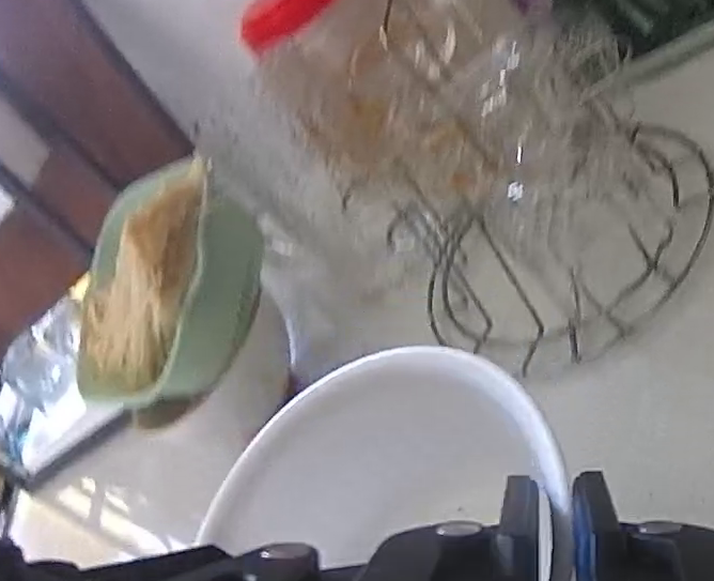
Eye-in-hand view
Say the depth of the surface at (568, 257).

The camera is 388 millimetres from the surface at (568, 257).

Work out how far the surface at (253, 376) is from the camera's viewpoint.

It's about 437 millimetres away.

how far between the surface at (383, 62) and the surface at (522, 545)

I'd say 331 millimetres.

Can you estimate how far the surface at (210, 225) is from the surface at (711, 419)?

That's roughly 261 millimetres.

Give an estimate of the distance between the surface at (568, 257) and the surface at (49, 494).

About 510 millimetres.

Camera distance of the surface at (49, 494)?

657 millimetres.

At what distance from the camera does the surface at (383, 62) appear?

It's 397 millimetres away.

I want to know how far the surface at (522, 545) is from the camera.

102 millimetres or so.

